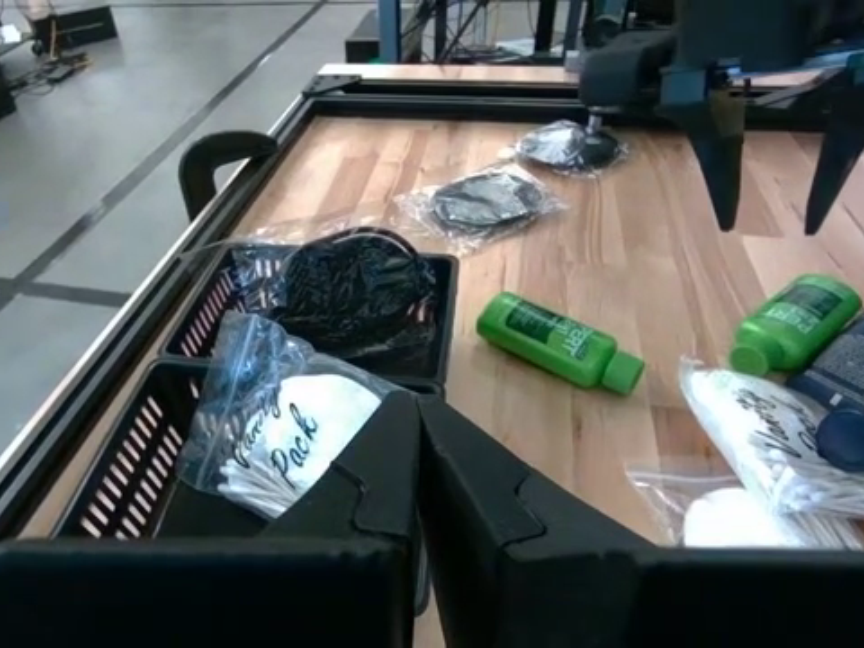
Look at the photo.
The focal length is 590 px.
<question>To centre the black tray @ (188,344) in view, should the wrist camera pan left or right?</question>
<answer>left</answer>
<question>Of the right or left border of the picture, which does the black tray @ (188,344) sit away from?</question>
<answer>right</answer>
